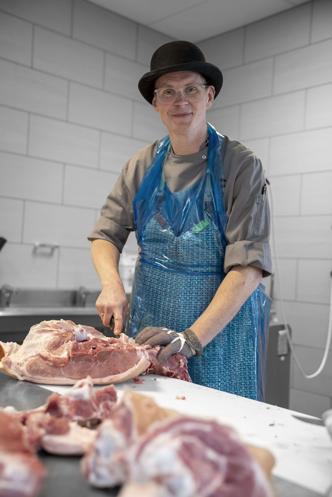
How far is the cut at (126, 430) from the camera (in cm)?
98.0
